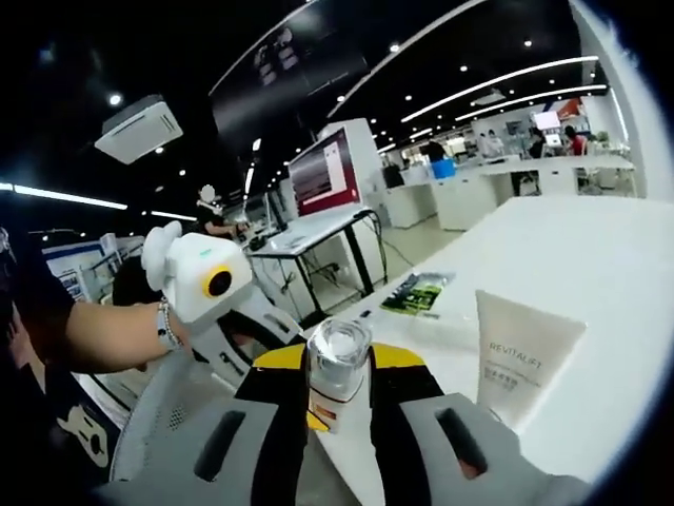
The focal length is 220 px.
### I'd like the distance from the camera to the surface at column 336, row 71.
44.3 centimeters

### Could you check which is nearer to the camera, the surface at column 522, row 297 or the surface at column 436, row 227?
the surface at column 522, row 297

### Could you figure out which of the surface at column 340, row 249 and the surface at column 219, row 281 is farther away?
the surface at column 340, row 249

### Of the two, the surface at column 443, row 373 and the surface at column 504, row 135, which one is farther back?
the surface at column 504, row 135

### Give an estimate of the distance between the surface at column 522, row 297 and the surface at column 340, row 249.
185.6 centimeters

